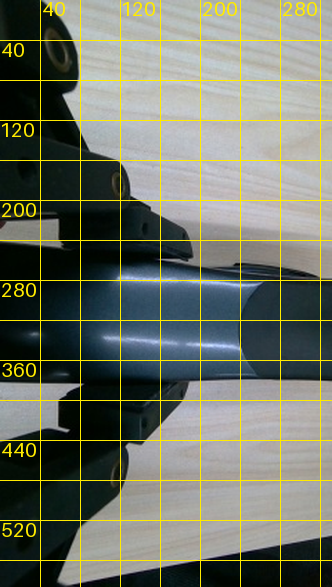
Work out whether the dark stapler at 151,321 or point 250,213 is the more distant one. point 250,213
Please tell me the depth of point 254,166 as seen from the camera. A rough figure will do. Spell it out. eighteen centimetres
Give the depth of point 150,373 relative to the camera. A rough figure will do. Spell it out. nine centimetres
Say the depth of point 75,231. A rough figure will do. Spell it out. eight centimetres
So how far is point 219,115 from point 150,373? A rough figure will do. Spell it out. fifteen centimetres
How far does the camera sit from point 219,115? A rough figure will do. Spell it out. seventeen centimetres
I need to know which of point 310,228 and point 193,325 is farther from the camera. point 310,228
